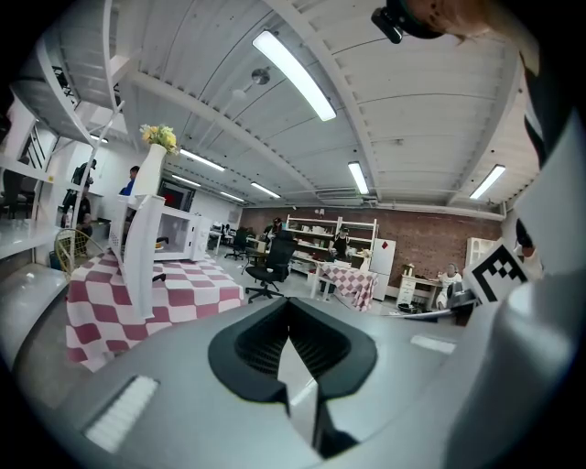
Input: Depth reading at pixel (188,295)?
A) 0.73m B) 0.37m
Output: B
Input: depth from camera for pixel (313,162)
A) 4.89m B) 3.00m C) 7.98m
Output: B
Input: What's nearer the camera in this picture, pixel (353,114) or pixel (325,239)?
A) pixel (353,114) B) pixel (325,239)
Output: A
Input: Order pixel (341,212) and pixel (391,273) by distance to the camera: which is closest?
A) pixel (341,212) B) pixel (391,273)
Output: B
Input: Using depth, how far is pixel (341,212) from pixel (391,273)?
A) 0.54m B) 1.12m C) 2.35m
Output: C
Input: How far does pixel (287,170) lie from the point of view of this shot?
A) 5.31m B) 3.32m
Output: B
